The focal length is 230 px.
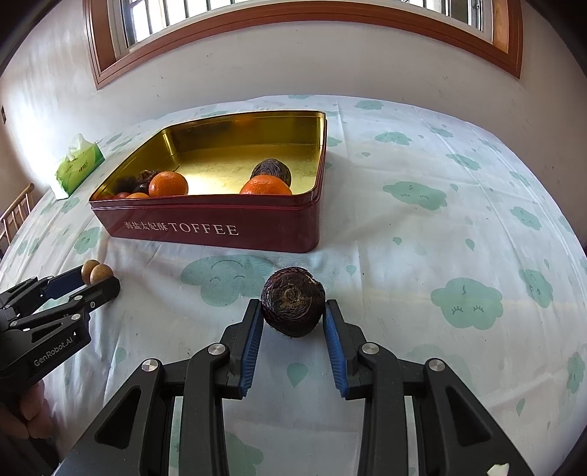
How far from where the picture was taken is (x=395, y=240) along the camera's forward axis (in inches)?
6.61

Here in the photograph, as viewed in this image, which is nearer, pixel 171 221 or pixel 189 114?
pixel 171 221

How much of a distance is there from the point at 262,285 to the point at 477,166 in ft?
1.179

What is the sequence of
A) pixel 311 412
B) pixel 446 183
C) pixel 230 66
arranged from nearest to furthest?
pixel 311 412 < pixel 446 183 < pixel 230 66

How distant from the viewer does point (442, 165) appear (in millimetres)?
248

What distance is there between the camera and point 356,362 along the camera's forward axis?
0.068 m

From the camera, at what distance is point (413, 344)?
0.113 metres

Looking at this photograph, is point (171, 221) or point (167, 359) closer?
point (167, 359)

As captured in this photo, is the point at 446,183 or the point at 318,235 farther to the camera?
the point at 446,183

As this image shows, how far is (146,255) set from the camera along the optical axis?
173 millimetres

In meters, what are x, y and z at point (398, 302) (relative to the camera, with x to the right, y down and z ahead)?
(0.069, 0.041, 0.133)

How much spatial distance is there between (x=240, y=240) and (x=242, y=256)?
13 millimetres

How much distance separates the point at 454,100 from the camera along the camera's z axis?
1.501 feet

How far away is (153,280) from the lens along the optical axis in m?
0.155

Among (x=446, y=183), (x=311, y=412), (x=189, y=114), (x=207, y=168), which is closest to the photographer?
(x=311, y=412)

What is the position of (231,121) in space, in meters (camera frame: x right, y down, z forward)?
(-0.082, -0.156, 0.266)

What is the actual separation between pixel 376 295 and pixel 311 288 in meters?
0.053

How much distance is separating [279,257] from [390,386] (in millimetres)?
121

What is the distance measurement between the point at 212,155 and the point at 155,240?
6.09 inches

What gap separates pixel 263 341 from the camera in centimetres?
12.3

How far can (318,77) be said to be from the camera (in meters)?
0.516

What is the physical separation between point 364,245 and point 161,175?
0.197 metres

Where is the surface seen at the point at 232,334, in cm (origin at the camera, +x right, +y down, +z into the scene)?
(-2.6, 4.1, 8.8)
